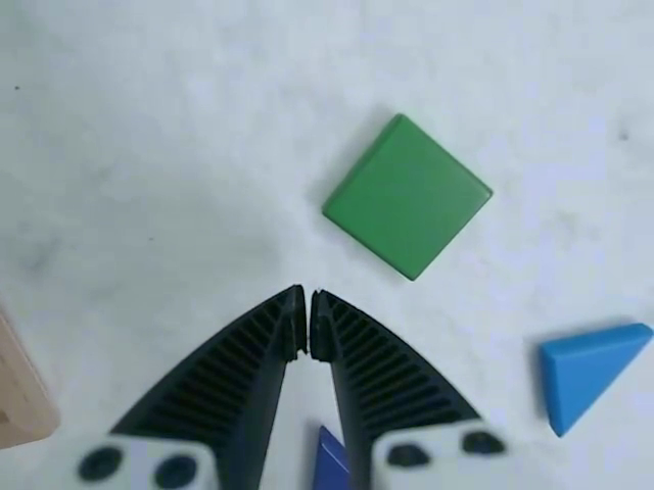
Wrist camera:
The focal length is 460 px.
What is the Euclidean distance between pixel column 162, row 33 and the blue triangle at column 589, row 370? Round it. 17 cm
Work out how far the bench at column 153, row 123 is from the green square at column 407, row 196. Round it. 8 cm
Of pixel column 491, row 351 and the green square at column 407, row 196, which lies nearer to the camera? the green square at column 407, row 196
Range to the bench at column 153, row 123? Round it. 14 cm
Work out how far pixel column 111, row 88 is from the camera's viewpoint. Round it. 14 cm
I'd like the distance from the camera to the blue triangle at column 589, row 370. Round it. 15 cm
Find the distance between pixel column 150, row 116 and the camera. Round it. 14 cm
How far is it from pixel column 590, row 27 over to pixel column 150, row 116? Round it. 13 cm
